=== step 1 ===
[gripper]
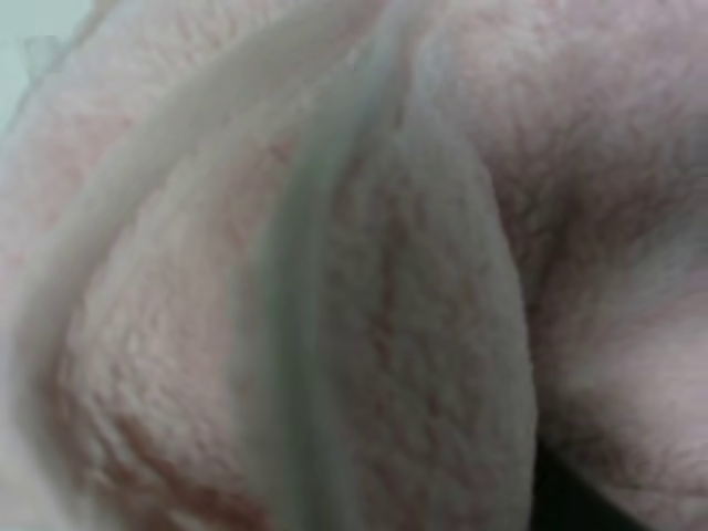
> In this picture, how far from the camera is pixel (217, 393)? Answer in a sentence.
Relative to the camera, pixel (217, 393) sits at a depth of 10.1cm.
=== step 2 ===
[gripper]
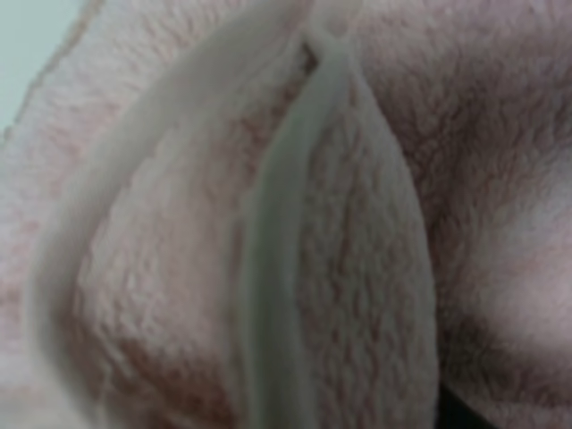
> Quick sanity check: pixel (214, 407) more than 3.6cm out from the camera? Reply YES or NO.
YES
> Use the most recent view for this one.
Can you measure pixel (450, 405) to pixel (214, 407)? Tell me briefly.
Straight-line distance, pixel (450, 405) to pixel (214, 407): 3.6cm.
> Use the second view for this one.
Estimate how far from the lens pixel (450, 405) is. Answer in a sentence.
From the lens, pixel (450, 405) is about 8.4cm away.
